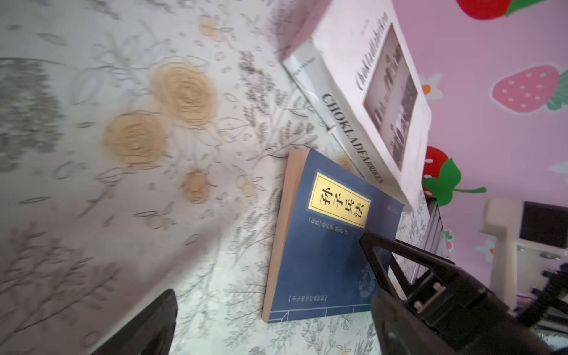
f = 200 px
Suppose the fingertips of the gripper sit at the origin. Along the camera axes, x forward, y right, z up, where is the yellow label, in mm?
(92, 56, 39)

